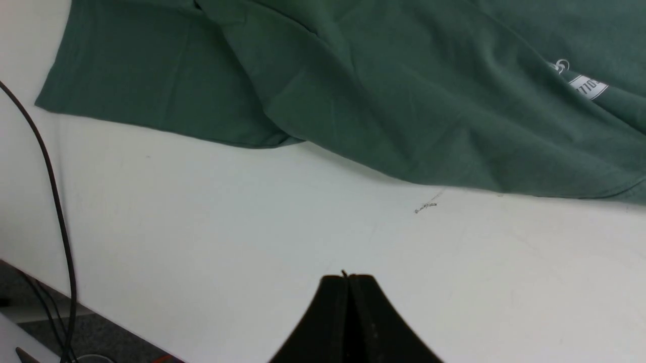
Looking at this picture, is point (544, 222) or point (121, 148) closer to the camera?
point (544, 222)

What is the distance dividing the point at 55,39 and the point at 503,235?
1.581 ft

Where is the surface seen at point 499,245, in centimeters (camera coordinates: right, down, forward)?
(12.4, 4.2, 32.6)

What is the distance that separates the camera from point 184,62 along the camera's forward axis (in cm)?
42.3

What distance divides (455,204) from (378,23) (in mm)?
156

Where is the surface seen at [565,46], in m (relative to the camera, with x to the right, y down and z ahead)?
(0.169, -0.098, 0.321)

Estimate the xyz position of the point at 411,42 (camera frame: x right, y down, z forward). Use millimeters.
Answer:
(67, -110, 351)

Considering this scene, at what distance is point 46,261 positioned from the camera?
0.45m

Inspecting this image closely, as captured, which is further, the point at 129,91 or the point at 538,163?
the point at 129,91

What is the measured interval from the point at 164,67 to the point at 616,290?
408 mm

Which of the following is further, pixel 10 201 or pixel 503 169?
pixel 10 201

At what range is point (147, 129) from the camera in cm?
43.3

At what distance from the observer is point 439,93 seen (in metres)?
0.34

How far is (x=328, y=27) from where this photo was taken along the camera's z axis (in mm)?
375

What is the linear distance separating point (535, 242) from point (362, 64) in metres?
0.18

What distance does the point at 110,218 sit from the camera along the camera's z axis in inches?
17.04

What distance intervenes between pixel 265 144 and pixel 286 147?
0.061ft

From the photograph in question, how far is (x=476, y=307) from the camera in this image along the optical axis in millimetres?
324

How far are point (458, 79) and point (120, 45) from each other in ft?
1.06

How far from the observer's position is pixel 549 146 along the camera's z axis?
30.9 centimetres

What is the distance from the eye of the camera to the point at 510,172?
32.1 cm
